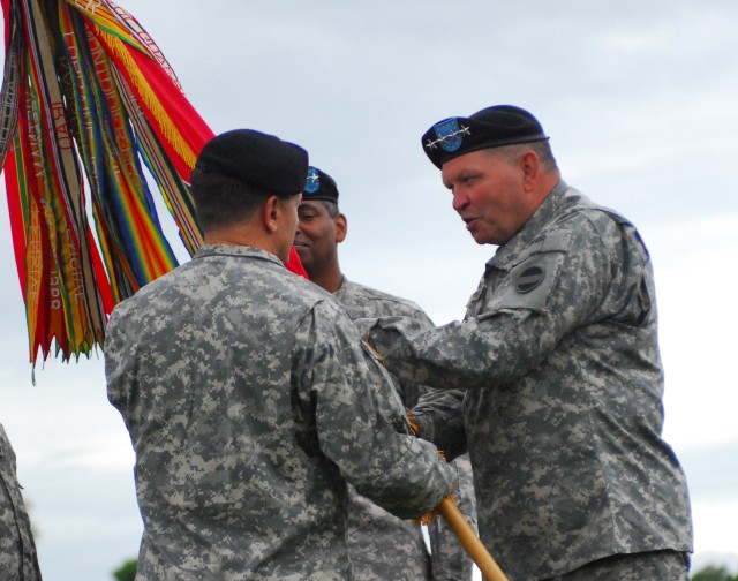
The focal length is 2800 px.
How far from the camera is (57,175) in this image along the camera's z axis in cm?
1219

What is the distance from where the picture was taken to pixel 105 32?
1175 centimetres

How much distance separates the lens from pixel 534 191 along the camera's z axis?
33.0ft

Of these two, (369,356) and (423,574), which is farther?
(423,574)

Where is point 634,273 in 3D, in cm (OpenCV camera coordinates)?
(91, -6, 956)

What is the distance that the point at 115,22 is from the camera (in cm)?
1181

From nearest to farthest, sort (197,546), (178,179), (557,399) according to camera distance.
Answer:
(197,546), (557,399), (178,179)

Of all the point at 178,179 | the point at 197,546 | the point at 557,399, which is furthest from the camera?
the point at 178,179

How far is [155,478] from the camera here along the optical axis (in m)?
8.00

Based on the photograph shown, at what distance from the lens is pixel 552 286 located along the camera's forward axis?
9.22m

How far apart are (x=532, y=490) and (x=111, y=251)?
340 cm

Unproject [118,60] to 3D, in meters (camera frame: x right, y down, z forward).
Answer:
(-1.05, -0.96, 11.71)

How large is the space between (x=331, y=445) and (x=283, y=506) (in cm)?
22

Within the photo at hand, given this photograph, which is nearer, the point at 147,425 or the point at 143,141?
the point at 147,425

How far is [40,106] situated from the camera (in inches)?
474

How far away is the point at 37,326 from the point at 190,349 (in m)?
4.44

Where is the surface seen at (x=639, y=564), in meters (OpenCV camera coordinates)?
(0.87, 0.88, 9.03)

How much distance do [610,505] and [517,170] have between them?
1.57 meters

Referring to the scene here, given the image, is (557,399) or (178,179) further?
(178,179)

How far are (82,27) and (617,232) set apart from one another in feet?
10.5

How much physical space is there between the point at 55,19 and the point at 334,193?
7.88ft

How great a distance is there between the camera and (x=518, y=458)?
9378 millimetres

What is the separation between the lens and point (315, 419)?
7884 mm
